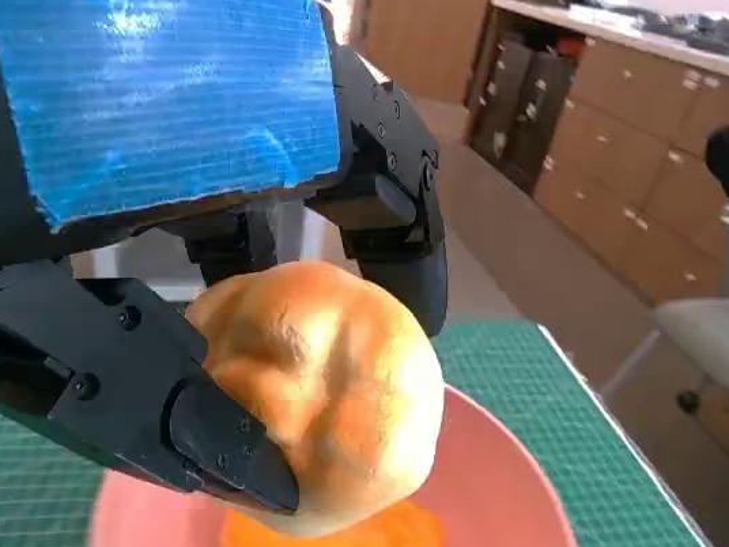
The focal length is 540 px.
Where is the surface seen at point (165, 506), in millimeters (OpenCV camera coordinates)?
(-85, 100, 224)

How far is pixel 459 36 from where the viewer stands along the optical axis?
3.388m

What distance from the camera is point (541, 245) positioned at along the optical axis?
2.416 metres

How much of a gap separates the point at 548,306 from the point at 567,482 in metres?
1.689

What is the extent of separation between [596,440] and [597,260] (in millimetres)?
2117

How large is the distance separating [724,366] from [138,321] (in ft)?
4.285

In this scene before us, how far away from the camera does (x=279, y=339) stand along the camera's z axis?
0.112 meters

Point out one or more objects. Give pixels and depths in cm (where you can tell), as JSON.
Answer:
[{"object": "bowl", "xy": [506, 489], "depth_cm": 25.2}, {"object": "glossy roll", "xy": [331, 393]}]

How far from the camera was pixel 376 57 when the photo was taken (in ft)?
11.819

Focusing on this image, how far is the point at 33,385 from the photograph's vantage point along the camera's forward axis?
0.234 feet

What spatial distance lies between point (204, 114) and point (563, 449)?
1.321 ft

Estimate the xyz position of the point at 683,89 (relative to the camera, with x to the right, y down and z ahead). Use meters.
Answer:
(1.140, -0.659, 1.942)

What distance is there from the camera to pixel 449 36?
11.167ft

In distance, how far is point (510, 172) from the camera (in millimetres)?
3045

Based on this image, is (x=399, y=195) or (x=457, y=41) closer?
(x=399, y=195)

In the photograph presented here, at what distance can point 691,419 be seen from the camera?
1.658 m

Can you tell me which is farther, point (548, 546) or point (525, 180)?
point (525, 180)

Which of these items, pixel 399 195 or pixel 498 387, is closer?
pixel 399 195
